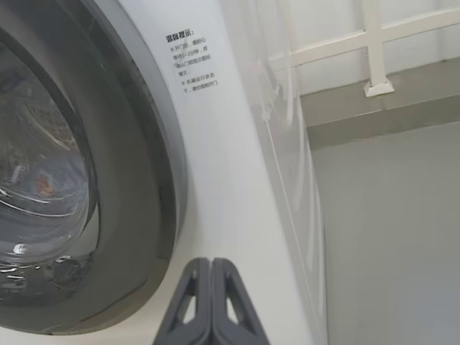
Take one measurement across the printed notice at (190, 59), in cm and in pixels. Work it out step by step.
True size ≈ 4.5 cm
Edges: (183, 30), (199, 90)
Size in the image = √((199 - 183)² + (90 - 30)²) = 62 px
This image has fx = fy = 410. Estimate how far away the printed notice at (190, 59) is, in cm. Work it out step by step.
Distance from the camera = focal length × true size / size in the image = 410 × 4.5 / 62 = 29.8 cm
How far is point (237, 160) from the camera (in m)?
0.34
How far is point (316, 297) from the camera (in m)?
0.51
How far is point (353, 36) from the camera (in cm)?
97.8
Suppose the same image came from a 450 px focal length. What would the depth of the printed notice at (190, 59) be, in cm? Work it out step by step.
Distance from the camera = focal length × true size / size in the image = 450 × 4.5 / 62 = 32.7 cm
